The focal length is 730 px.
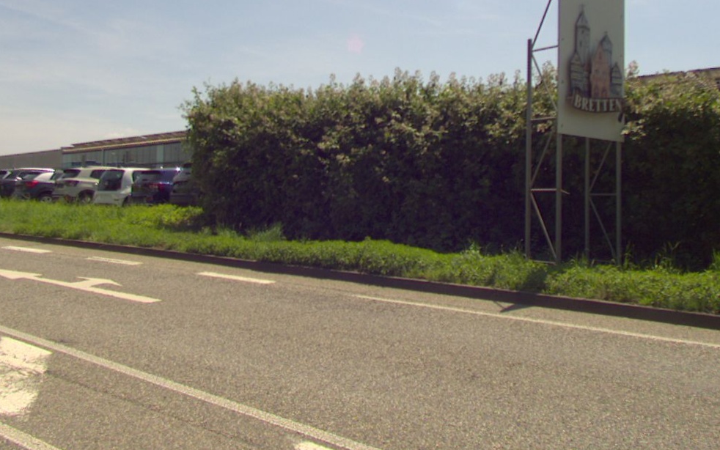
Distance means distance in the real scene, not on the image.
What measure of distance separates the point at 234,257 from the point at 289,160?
121 inches

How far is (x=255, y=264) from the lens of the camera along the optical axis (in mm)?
11239

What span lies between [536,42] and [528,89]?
235cm

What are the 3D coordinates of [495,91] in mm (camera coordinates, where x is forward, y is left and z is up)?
(12226, -2244, 2172)

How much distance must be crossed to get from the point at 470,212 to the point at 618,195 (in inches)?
90.8

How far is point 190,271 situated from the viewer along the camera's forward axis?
1147 centimetres

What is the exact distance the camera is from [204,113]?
16373 mm

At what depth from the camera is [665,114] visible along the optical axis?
10.4m

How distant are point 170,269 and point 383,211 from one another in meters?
3.71

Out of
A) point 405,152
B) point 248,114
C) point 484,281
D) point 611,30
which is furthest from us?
point 248,114

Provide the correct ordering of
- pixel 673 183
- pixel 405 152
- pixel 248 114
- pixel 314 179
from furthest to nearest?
pixel 248 114, pixel 314 179, pixel 405 152, pixel 673 183

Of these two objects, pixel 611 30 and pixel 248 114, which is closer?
pixel 611 30

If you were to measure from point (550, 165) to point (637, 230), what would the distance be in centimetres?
158

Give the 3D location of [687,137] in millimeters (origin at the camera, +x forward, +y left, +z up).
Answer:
(10640, -4632, 1223)

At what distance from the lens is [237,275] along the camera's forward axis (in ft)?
36.5

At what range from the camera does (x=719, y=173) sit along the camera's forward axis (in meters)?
10.2

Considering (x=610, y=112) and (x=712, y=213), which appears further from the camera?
(x=712, y=213)

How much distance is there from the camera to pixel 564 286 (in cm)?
827

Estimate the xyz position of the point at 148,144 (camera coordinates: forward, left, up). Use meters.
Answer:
(49.92, 14.77, 5.44)

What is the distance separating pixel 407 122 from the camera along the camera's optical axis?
1299 cm

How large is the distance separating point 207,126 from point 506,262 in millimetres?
8643

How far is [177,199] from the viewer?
53.9 ft

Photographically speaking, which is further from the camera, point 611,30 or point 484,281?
point 611,30
